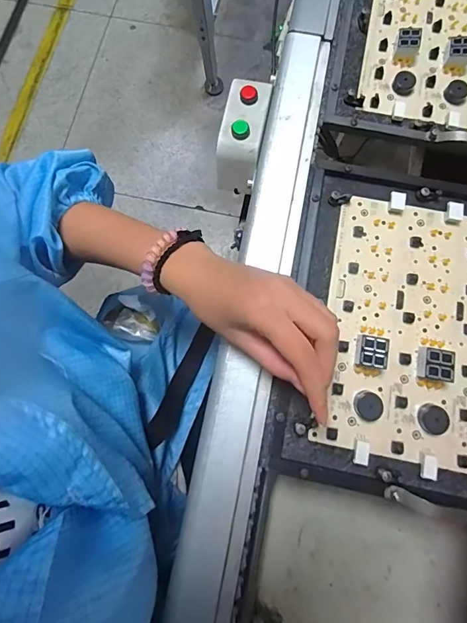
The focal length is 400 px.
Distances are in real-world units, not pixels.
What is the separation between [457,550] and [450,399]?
181 mm

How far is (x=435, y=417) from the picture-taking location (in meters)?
0.334

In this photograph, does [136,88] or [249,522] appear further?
[136,88]

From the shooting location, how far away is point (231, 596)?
0.350 meters

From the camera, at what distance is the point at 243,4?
3.625 ft

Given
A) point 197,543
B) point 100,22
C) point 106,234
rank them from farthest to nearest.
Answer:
point 100,22 > point 106,234 > point 197,543

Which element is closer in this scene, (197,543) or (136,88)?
(197,543)

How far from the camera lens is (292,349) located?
0.271m

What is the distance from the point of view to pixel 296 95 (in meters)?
0.357

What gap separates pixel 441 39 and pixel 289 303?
34.4 centimetres

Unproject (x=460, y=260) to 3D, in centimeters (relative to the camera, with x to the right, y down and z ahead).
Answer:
(20.9, -5.0, 35.0)

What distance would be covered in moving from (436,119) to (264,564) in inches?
18.54

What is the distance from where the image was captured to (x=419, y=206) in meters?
0.354

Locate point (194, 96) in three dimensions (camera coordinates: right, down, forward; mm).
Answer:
(-120, -673, 1127)

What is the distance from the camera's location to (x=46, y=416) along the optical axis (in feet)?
0.819

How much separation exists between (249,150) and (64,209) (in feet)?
0.605

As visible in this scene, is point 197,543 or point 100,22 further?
point 100,22

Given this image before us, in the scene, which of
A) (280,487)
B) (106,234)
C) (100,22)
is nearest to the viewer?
(106,234)

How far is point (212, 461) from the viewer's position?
1.135ft

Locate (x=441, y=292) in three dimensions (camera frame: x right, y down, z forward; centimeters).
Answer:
(18.8, -2.1, 35.0)

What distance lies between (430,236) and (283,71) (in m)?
0.219

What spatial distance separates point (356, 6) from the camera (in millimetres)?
365

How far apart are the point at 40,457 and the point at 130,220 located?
0.221 meters
